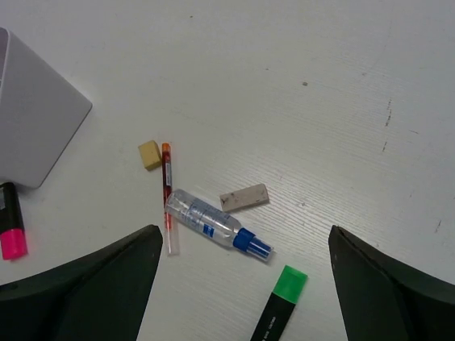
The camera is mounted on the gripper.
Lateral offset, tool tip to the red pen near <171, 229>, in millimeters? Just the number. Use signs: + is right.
-97
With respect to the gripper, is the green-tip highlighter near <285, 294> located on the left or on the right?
right
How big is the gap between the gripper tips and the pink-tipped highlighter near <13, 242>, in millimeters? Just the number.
387
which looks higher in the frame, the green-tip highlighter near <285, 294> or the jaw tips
the jaw tips
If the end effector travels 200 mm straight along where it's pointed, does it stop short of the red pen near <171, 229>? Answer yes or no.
no
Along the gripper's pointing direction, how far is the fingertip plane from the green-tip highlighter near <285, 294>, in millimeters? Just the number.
45
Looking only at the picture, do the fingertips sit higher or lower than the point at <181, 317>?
higher
